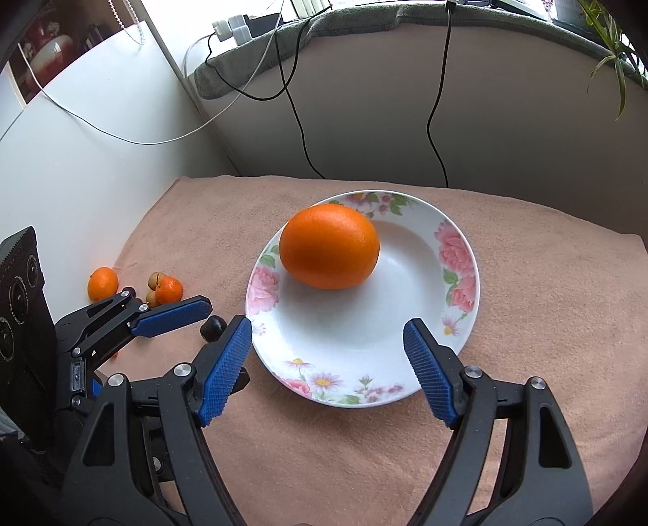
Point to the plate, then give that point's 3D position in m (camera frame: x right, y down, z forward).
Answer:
(462, 324), at (0.087, 0.044, 0.138)

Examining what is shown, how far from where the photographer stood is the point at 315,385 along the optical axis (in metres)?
0.15

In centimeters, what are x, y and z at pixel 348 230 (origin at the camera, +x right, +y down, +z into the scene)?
(1.5, -1.7, 16.6)

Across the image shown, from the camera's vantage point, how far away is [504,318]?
0.500 ft

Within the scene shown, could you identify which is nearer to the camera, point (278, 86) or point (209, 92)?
point (278, 86)

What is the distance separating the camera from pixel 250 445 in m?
0.15

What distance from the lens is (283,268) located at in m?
0.22

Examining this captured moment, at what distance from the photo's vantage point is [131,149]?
13.64 inches

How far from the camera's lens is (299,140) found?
16.85 inches

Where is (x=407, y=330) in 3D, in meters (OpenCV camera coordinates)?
(0.038, 0.035, 0.109)

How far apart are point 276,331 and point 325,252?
0.07 meters

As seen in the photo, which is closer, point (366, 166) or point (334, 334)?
point (334, 334)

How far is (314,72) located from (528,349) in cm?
41.9

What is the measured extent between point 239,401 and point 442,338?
167mm

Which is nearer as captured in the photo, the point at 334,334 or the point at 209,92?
the point at 334,334

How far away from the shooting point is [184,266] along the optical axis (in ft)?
0.97

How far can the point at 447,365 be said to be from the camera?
0.07m

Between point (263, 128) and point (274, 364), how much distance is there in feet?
1.43
